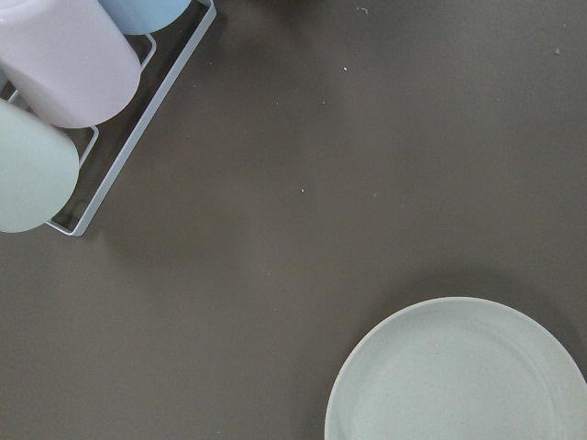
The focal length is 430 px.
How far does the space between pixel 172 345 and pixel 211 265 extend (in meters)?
0.07

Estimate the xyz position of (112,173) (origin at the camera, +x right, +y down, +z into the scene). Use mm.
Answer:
(-150, -40, 353)

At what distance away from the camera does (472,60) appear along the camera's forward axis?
363mm

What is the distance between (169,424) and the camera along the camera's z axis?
34.1 cm

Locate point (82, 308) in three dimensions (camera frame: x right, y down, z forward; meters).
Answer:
(-0.174, 0.071, 0.351)

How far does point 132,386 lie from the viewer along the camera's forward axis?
344 mm

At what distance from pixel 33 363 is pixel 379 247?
0.980ft

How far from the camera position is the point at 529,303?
0.34 m

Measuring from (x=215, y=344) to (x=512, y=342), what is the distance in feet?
0.77

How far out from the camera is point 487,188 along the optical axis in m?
0.35

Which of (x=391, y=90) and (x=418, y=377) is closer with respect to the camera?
(x=418, y=377)

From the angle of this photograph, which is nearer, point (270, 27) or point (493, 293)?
point (493, 293)

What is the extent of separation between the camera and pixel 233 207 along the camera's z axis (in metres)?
0.36

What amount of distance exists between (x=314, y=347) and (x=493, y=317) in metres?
0.14

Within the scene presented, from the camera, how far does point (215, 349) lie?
345mm

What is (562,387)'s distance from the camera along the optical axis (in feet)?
1.07

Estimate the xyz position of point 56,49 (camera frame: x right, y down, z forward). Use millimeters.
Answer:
(-128, -93, 229)

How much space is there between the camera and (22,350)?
0.35m

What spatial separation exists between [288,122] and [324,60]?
6.3 cm

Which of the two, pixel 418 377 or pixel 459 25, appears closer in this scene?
pixel 418 377

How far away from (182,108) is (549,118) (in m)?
0.31
